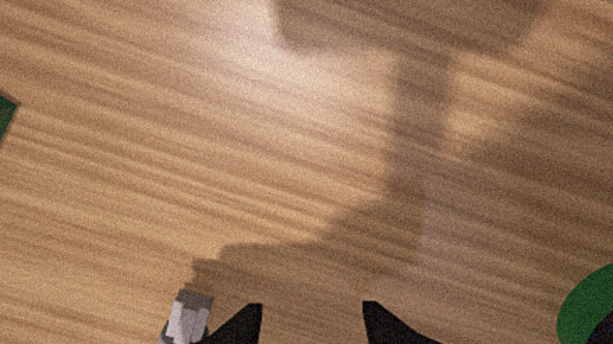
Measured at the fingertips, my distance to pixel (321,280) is 9 mm.
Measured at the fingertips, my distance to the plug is 41 mm.
